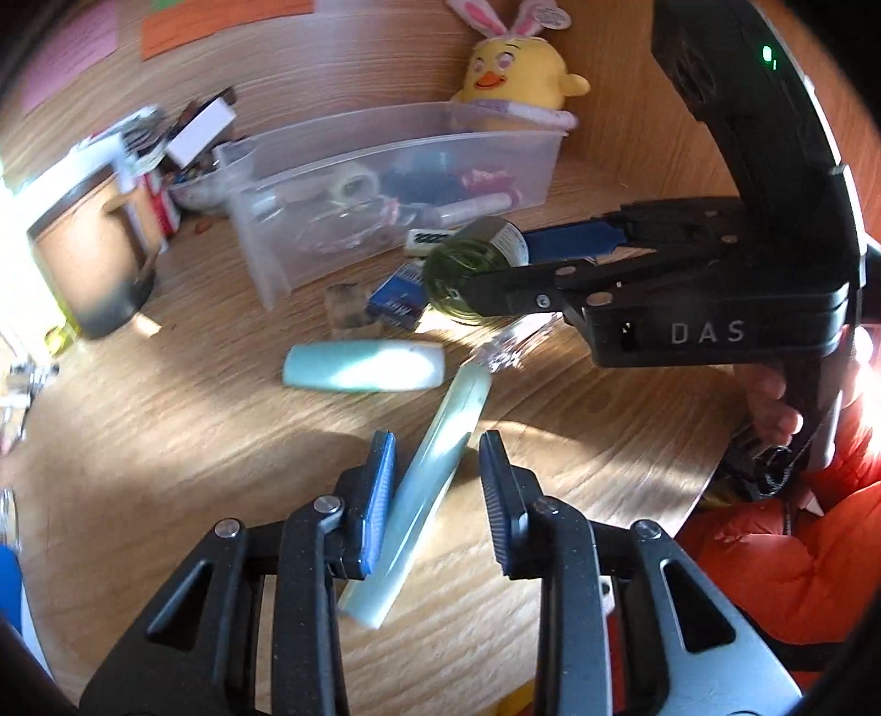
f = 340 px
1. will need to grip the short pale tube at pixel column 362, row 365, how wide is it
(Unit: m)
Looks like 0.023 metres.
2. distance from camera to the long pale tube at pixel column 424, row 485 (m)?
0.105 metres or so.
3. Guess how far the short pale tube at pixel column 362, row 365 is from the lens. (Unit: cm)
Looks like 13.9 centimetres.
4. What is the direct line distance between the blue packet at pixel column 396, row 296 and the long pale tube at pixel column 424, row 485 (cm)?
They're about 9.5 centimetres apart.
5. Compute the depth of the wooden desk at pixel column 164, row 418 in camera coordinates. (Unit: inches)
It's about 5.1 inches away.
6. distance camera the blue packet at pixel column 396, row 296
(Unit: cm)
I'd say 16.4 centimetres.
